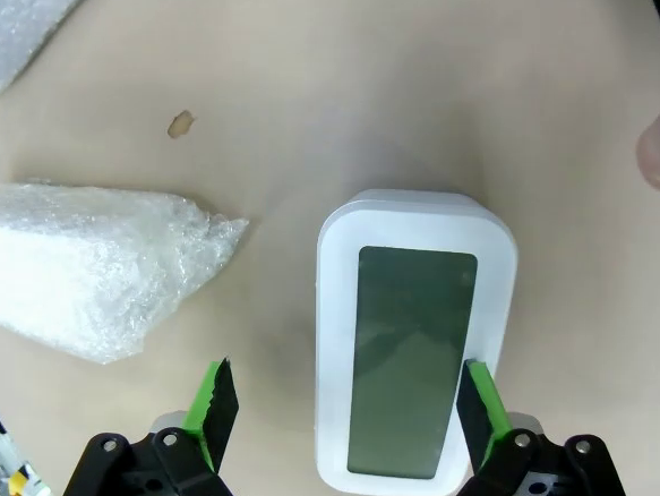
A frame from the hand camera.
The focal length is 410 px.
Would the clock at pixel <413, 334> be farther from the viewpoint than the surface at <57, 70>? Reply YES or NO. NO
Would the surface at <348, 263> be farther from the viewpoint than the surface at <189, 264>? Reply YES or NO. NO
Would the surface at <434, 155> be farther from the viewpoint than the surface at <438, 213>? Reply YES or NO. YES
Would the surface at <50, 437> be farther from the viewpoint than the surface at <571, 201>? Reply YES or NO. YES
